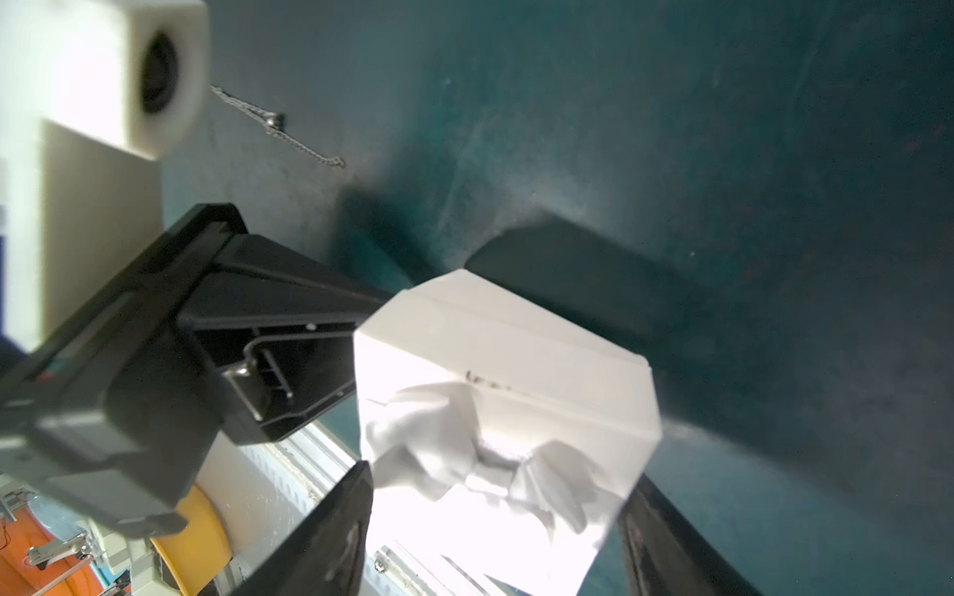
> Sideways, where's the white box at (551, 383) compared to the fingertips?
Right by 1.6 cm.
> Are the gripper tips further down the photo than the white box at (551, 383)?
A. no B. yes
B. yes
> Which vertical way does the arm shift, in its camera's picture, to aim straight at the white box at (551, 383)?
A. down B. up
B. up
